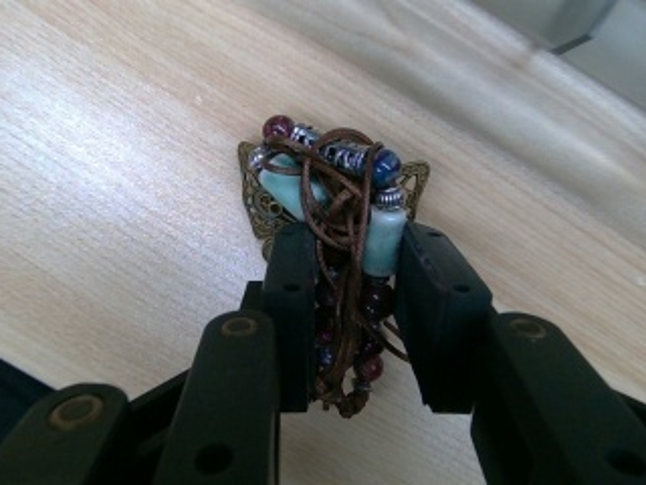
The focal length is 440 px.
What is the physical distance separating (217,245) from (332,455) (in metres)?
0.07

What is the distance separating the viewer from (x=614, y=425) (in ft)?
0.17

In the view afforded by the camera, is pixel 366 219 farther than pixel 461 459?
No

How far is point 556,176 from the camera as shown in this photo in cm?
11.5

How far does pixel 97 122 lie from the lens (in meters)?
0.12

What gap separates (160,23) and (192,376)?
0.09m

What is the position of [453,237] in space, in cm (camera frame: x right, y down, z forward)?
(3.5, -0.1, 11.9)

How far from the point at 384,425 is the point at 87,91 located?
0.405 feet

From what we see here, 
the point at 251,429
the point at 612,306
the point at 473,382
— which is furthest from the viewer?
the point at 612,306

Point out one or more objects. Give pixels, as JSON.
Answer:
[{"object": "beaded bracelet", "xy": [338, 199]}]

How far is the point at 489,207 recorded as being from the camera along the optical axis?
11.7 centimetres

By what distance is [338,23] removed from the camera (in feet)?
0.36

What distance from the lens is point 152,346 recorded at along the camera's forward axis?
0.412 feet

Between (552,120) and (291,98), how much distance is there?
0.221ft

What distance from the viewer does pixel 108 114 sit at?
11.5 cm

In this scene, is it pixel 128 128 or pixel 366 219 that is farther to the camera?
pixel 128 128

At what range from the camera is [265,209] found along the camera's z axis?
10.3 centimetres

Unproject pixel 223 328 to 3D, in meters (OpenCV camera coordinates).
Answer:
(-0.016, 0.014, 0.070)
